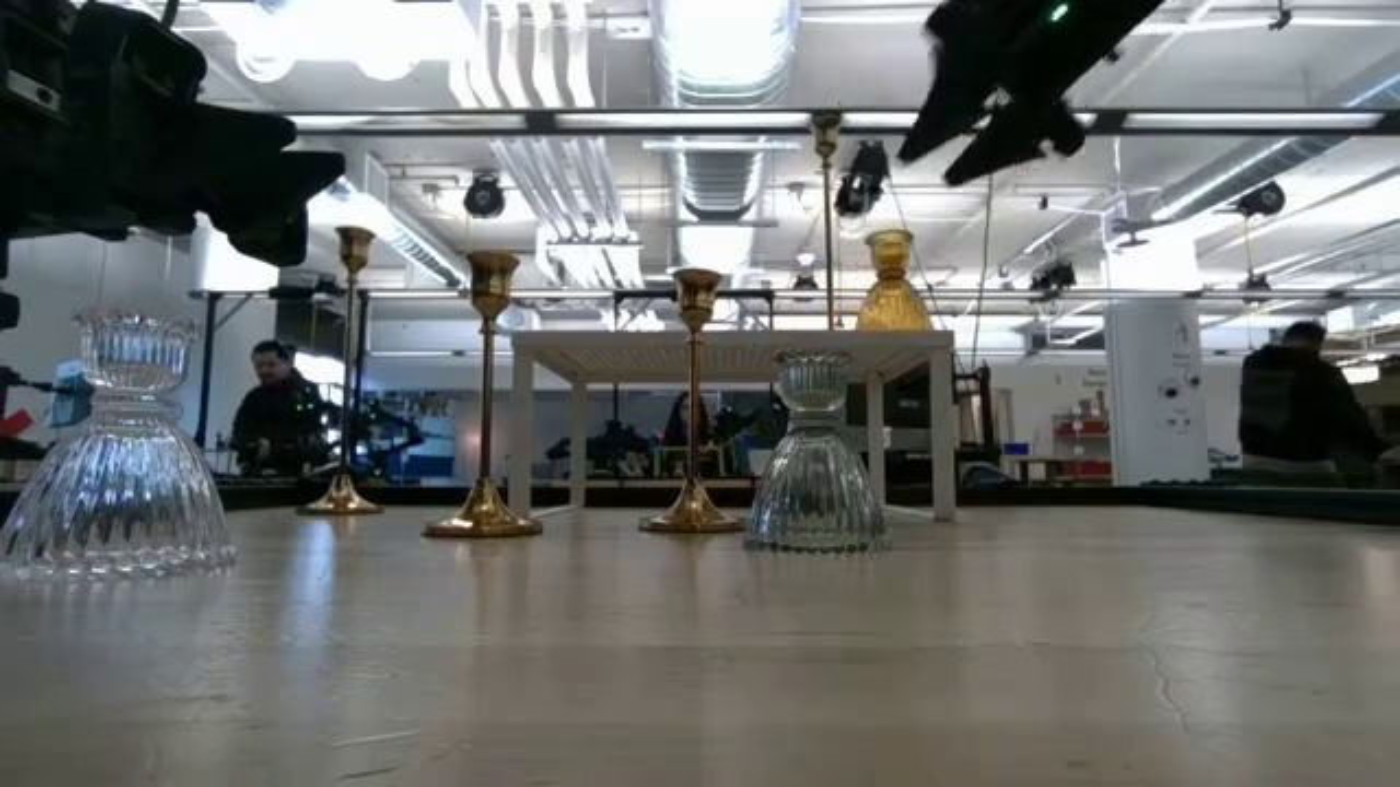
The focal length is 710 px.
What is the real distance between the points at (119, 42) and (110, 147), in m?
0.081
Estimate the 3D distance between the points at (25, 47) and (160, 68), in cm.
8.2
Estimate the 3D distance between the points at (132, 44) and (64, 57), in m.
0.059
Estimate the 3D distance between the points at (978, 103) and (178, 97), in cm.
48.6
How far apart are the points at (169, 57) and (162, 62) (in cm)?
0.5
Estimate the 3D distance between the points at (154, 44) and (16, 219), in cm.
11.8
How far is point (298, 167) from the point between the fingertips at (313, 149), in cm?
3.2
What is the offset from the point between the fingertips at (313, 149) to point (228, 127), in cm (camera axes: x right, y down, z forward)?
-2.7, -0.1, -2.7
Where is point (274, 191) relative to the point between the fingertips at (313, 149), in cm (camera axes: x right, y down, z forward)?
-3.7, 1.4, 2.8
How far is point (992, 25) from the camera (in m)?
0.505
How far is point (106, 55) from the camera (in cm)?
36.3
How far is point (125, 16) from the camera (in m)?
0.364
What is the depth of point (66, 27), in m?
0.402
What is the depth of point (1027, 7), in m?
0.493
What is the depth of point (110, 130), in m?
0.326
